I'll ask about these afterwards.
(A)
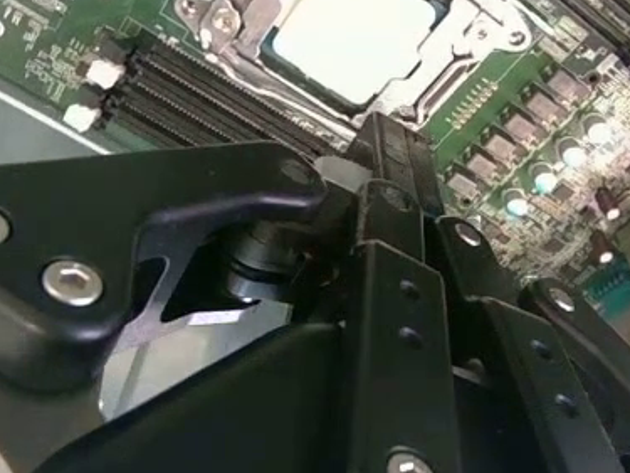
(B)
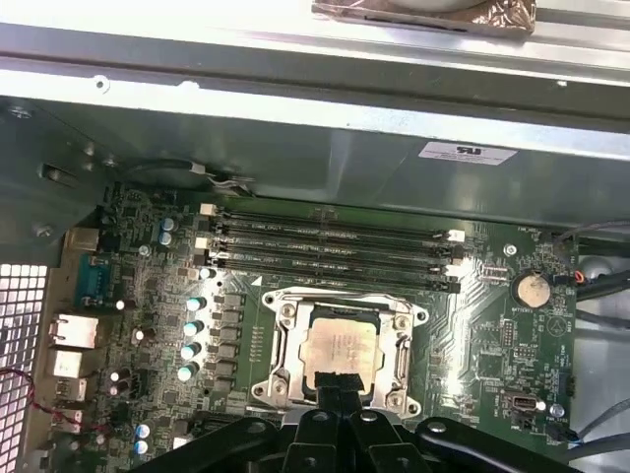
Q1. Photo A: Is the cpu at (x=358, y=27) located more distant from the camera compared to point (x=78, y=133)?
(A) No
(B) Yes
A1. (A)

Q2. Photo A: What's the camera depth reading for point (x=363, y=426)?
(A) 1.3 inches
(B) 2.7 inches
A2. (B)

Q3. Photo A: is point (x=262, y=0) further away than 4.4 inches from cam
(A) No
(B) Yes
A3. (B)

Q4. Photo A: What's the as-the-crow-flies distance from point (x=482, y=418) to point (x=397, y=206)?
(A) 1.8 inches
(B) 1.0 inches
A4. (A)

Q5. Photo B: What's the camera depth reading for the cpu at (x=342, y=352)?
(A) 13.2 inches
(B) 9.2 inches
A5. (B)

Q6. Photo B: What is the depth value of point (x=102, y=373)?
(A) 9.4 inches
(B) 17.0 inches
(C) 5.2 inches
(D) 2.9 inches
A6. (A)

